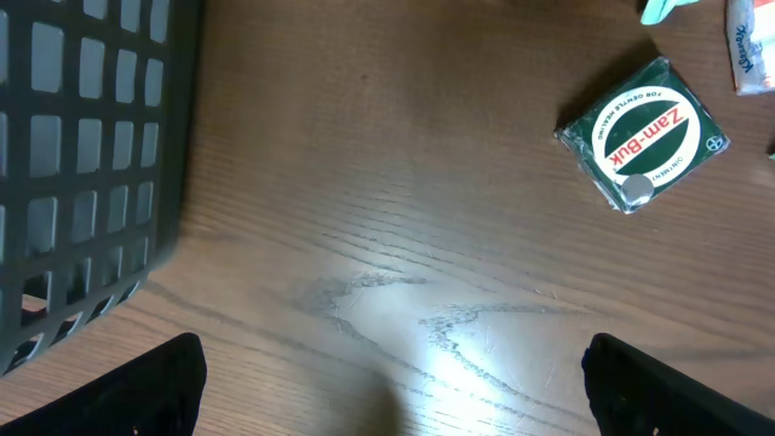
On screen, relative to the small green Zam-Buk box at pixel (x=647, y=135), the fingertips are lower.
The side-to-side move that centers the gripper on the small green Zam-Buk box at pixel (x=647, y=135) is 14.2 cm right.
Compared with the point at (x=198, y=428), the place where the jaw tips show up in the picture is higher.
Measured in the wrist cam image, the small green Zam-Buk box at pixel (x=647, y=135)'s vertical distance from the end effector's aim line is 1.9 cm up.
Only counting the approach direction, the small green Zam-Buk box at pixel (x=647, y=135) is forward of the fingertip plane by 14.3 cm.
